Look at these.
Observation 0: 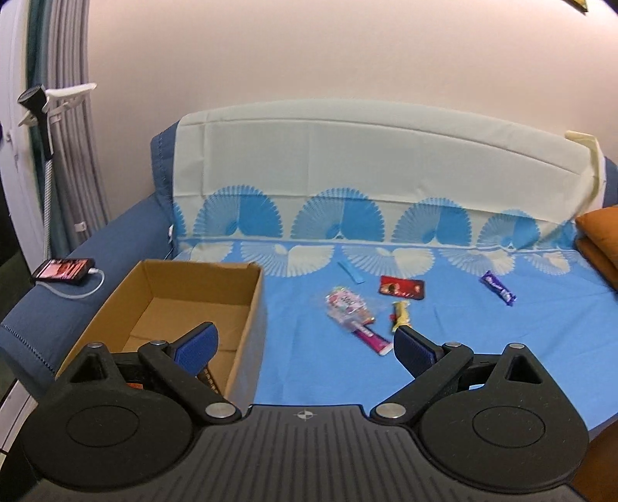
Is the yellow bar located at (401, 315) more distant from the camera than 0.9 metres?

No

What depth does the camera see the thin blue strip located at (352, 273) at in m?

Roughly 0.740 metres

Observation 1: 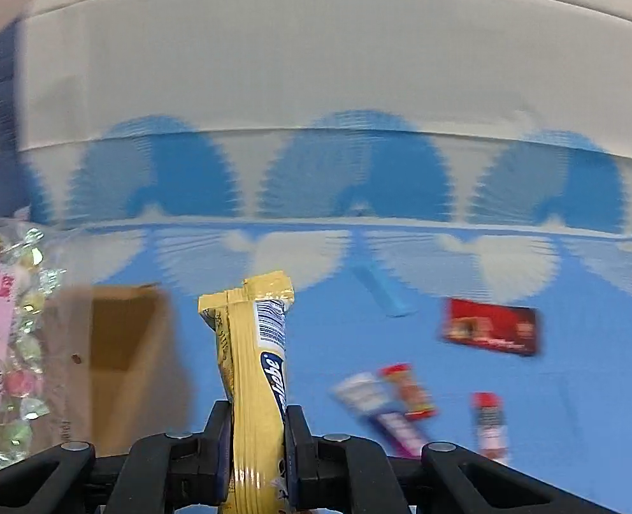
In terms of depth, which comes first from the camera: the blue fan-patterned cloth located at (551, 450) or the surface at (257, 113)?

The blue fan-patterned cloth located at (551, 450)

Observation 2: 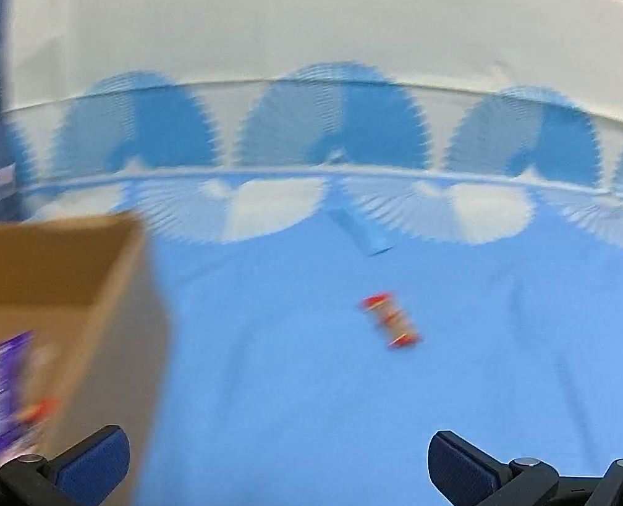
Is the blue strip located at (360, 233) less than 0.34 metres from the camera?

No

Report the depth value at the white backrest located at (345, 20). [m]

Roughly 0.578 metres

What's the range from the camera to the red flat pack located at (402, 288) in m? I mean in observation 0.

Roughly 0.677 metres

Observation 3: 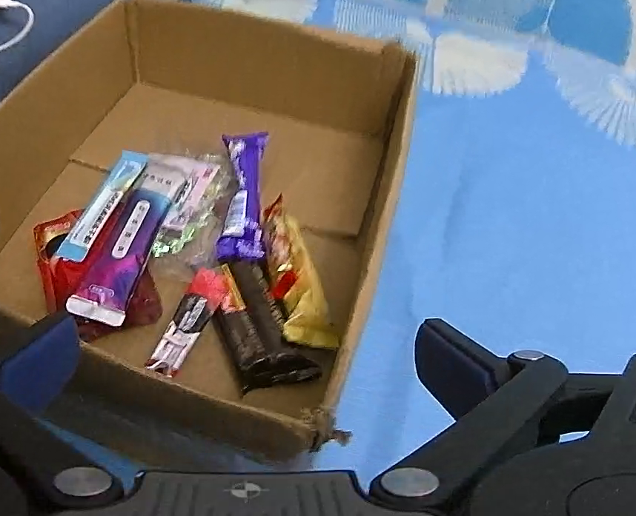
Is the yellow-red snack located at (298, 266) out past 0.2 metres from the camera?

Yes

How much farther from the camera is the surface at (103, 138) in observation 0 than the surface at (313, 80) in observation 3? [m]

0.416 metres

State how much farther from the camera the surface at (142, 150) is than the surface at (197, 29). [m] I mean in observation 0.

Roughly 0.221 metres

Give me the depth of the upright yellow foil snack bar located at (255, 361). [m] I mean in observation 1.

Roughly 0.139 metres

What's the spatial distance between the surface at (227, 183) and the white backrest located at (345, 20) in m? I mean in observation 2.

Roughly 0.289 metres

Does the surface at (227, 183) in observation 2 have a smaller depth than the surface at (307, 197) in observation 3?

No

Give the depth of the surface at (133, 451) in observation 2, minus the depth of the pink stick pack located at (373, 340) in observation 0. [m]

-0.242 metres

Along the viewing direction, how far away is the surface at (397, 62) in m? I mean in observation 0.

Roughly 0.756 metres

